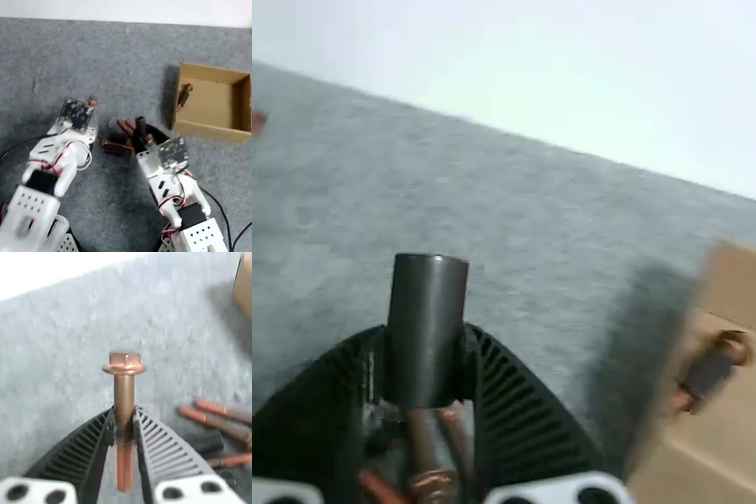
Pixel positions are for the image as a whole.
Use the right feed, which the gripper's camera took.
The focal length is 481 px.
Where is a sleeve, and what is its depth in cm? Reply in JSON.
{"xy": [428, 323], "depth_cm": 12.2}
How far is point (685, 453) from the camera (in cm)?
15.8
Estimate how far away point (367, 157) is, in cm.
39.0
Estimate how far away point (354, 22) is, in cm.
45.5
